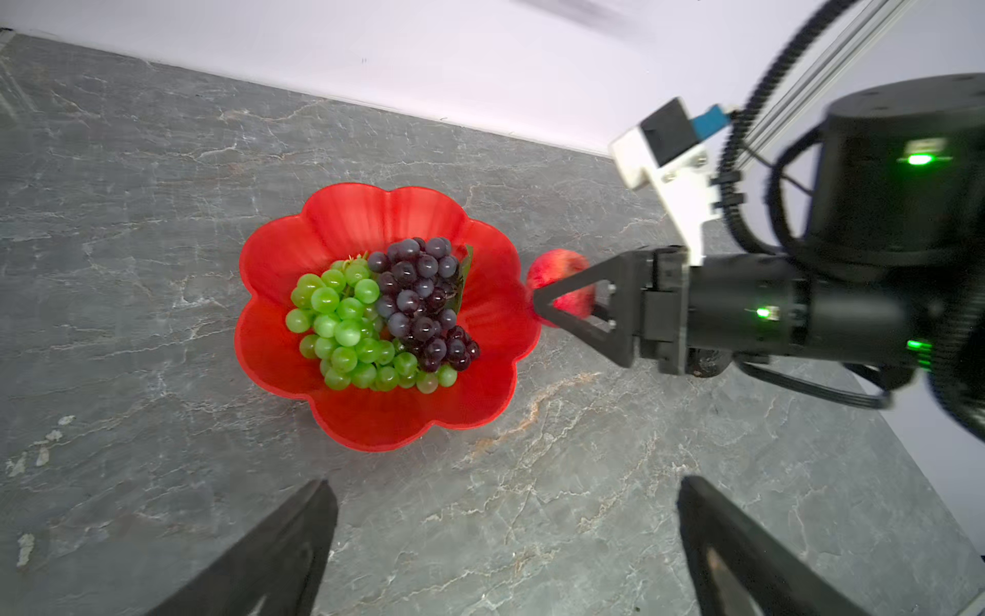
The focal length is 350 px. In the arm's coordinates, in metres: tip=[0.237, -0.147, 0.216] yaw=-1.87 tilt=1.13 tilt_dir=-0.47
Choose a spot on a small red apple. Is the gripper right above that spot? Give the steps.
Small red apple: pixel (555, 264)
Spot straight below the gripper: (395, 551)
Gap right in the image ≈ 0.072 m
Gap up in the image ≈ 0.159 m
Image right, in the arm's axes = (cos(yaw), sin(yaw)) = (cos(-1.87), sin(-1.87)) = (-0.295, -0.956)
Image up, in the arm's axes = (-sin(yaw), cos(yaw)) = (0.956, -0.295)
Move = gap right × image right + gap up × image up = 0.072 × (-0.295, -0.956) + 0.159 × (0.956, -0.295) = (0.131, -0.116) m
Goal = tip + move = (0.237, -0.147) + (0.131, -0.116) = (0.368, -0.263) m
Distance to move = √(0.131² + (-0.116)²) = 0.175 m
Lined up (within 0.02 m)? 0.175 ≥ 0.02, so no
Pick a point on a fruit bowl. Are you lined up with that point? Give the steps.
Fruit bowl: pixel (350, 219)
Spot straight below the gripper: (395, 551)
Gap right in the image ≈ -0.091 m
Gap up in the image ≈ 0.259 m
Image right, in the arm's axes = (cos(yaw), sin(yaw)) = (cos(-1.87), sin(-1.87)) = (-0.295, -0.956)
Image up, in the arm's axes = (-sin(yaw), cos(yaw)) = (0.956, -0.295)
Move = gap right × image right + gap up × image up = -0.091 × (-0.295, -0.956) + 0.259 × (0.956, -0.295) = (0.274, 0.011) m
Goal = tip + move = (0.237, -0.147) + (0.274, 0.011) = (0.511, -0.136) m
Distance to move = √(0.274² + 0.011²) = 0.274 m
Lined up (within 0.02 m)? 0.274 ≥ 0.02, so no
